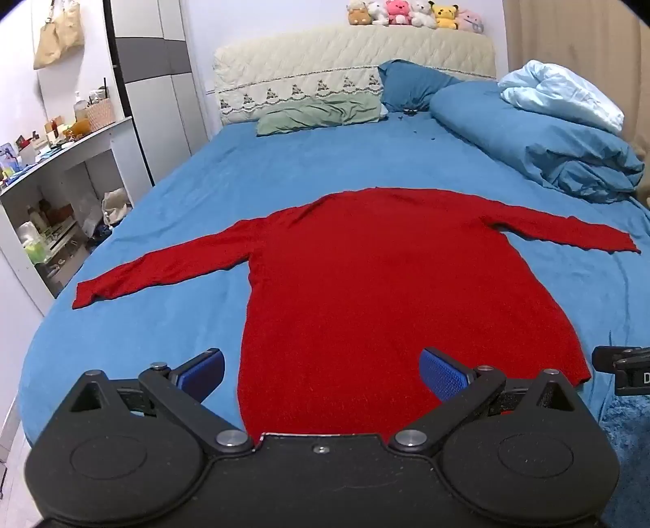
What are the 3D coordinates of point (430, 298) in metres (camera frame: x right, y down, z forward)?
(0.093, 0.015, 0.249)

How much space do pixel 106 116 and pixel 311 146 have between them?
0.817 metres

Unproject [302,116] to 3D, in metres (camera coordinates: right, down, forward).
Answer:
(-0.088, -0.751, 1.238)

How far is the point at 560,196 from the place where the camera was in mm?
551

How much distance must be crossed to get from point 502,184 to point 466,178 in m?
0.094

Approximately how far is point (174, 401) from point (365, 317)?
18.5 centimetres

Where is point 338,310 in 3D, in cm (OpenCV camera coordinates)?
(1.3, 2.3, 24.7)

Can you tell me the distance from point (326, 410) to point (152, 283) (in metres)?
0.243

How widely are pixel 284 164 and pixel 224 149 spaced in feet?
1.514

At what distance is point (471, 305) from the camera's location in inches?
9.33

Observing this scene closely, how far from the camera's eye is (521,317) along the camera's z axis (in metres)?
0.217

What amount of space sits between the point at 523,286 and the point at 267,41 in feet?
6.015

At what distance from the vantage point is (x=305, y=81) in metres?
1.447

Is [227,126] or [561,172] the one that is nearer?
[561,172]

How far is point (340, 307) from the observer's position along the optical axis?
0.817 feet

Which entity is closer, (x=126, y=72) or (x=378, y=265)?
(x=378, y=265)

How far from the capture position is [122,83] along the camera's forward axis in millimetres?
801

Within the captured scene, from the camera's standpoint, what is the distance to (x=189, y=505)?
1.55 inches

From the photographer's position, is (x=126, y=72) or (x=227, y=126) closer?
(x=126, y=72)

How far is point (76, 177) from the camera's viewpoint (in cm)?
96.8

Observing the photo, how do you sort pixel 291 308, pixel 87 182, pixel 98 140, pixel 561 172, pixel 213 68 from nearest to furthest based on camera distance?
pixel 291 308 < pixel 561 172 < pixel 98 140 < pixel 87 182 < pixel 213 68

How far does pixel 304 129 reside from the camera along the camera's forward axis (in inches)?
49.44

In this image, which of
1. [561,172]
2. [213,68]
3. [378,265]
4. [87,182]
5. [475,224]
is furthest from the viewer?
[213,68]
